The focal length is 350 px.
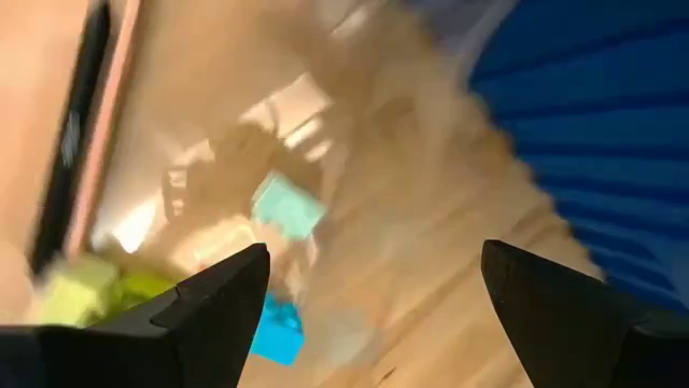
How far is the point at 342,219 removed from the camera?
22.8 centimetres

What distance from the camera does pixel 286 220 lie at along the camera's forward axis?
0.217 metres

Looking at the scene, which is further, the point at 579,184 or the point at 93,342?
the point at 579,184

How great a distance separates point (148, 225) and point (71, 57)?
9.2cm

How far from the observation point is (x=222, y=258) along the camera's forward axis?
0.209 m

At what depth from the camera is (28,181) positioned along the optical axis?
17.5cm

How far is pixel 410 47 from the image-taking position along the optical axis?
8.82 inches

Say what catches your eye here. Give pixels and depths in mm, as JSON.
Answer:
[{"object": "yellow-green block", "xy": [92, 291], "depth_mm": 183}, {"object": "teal block", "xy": [289, 205], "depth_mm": 215}, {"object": "blue block", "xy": [278, 329], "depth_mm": 205}]

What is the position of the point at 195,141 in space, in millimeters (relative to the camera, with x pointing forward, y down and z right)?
(195, -31, -85)

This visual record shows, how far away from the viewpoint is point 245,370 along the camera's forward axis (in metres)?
0.224

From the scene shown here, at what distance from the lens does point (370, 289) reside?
241mm

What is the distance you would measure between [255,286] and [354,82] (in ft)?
0.521

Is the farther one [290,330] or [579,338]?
[290,330]

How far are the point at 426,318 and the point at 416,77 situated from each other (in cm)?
17.2

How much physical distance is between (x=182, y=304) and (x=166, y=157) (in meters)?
0.150

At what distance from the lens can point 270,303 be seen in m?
0.219

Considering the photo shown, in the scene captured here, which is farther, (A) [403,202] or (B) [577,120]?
(A) [403,202]

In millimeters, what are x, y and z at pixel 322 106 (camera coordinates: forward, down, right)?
(214, -56, -15)
